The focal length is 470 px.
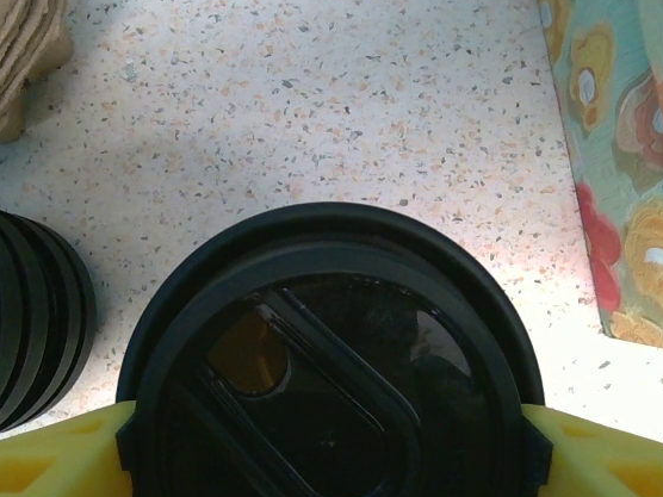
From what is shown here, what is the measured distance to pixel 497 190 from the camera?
0.204m

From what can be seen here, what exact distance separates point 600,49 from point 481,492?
0.158 m

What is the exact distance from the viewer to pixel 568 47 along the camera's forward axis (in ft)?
0.621

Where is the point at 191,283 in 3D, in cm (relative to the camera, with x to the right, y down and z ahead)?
(-3.0, 0.7, 9.8)

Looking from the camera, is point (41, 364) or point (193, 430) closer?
point (193, 430)

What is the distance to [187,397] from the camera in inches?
3.39

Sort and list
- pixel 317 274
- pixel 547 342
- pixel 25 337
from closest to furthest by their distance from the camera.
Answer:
pixel 317 274, pixel 25 337, pixel 547 342

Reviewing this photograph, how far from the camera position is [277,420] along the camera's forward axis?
8.9cm

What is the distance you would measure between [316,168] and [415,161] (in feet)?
0.143

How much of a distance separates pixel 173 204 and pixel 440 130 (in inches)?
4.85

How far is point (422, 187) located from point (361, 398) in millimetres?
135

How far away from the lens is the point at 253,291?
8.4cm

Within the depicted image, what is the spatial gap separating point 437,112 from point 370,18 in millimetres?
52

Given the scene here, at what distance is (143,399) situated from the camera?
8.5 cm

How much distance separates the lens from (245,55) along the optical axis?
21.0 centimetres

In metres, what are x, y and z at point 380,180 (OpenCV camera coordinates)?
(0.022, -0.030, 0.206)

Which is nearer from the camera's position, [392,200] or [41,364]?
[41,364]

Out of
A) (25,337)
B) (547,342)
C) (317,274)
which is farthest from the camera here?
(547,342)

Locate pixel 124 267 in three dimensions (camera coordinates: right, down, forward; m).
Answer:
(-0.093, 0.009, 0.206)

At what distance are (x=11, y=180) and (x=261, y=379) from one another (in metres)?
0.190

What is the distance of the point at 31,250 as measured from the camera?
0.536ft

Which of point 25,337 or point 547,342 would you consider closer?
point 25,337

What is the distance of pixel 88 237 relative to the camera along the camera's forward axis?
20.8cm
